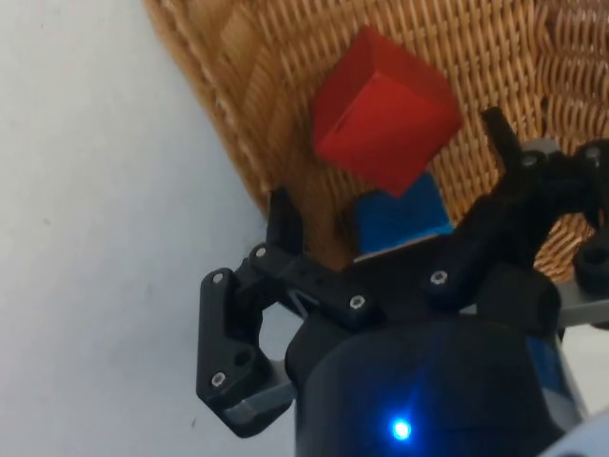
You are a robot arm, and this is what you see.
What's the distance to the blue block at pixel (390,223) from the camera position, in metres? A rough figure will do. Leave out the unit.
0.32
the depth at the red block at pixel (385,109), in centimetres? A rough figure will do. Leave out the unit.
25
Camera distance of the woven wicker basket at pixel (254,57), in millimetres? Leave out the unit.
267
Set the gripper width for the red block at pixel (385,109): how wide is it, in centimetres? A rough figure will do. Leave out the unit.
7
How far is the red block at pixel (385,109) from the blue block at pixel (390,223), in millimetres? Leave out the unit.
83
